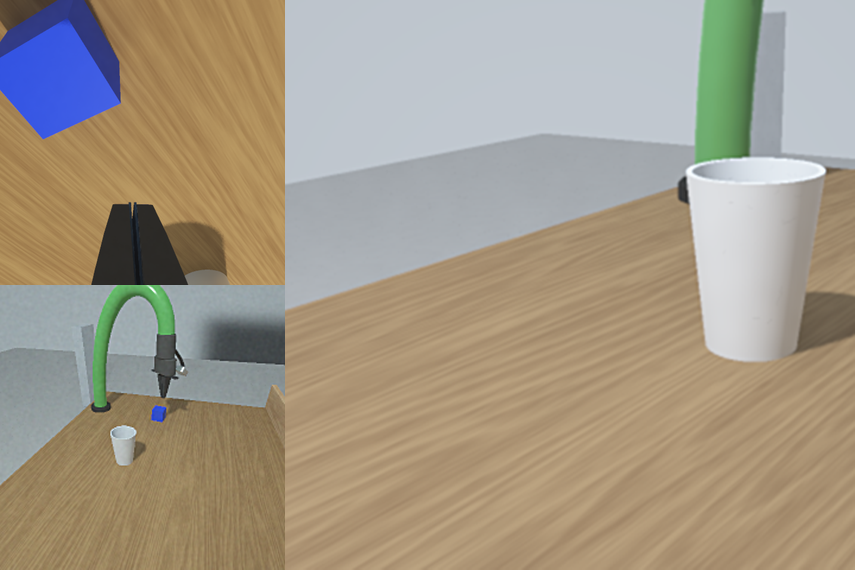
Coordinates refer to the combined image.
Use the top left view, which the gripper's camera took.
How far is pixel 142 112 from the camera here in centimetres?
22.3

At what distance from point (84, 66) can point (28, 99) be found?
34mm

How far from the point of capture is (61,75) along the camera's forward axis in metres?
0.148

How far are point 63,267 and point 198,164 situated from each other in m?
0.192

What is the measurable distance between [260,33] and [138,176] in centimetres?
13.2

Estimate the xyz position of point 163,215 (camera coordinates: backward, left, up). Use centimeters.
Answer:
(-29.5, -1.9, -6.5)

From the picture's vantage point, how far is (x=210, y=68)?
0.677 feet

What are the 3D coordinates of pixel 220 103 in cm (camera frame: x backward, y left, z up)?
(-22.3, -5.2, 2.6)

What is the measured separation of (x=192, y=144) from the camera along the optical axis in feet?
0.802

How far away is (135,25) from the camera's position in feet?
0.607

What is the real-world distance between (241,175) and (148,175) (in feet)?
0.244

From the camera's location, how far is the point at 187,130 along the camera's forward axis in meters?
0.236

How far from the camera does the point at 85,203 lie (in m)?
0.279

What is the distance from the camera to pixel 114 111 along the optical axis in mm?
220

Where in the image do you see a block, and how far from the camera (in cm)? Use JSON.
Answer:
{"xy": [56, 67], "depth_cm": 14.6}
